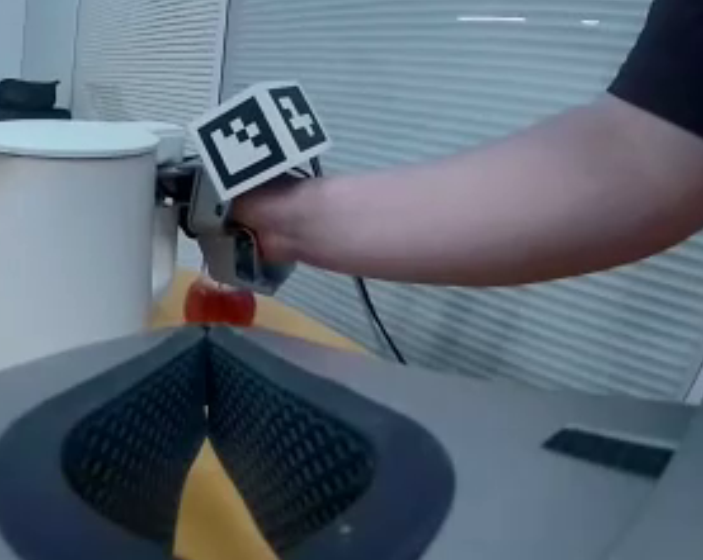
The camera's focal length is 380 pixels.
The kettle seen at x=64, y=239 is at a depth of 17.5 cm.
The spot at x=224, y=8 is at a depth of 77.4 cm.
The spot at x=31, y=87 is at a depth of 112.1 cm.
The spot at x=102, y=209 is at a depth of 18.4 cm.
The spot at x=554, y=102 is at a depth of 58.0 cm.
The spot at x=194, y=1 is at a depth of 82.1 cm.
